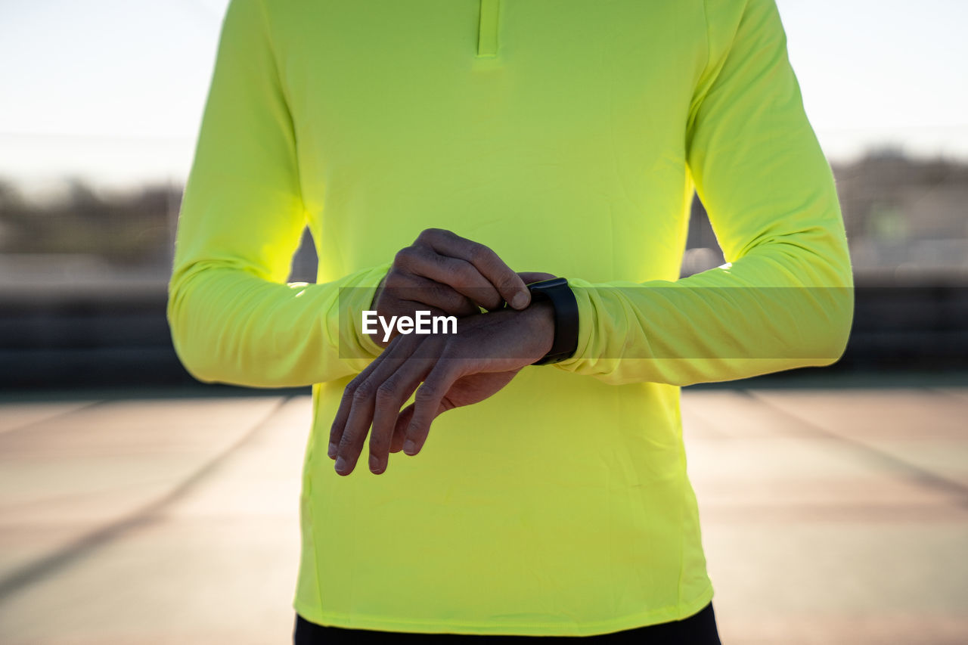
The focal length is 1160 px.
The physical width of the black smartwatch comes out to 3.6cm.
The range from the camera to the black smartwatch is 86.7cm.
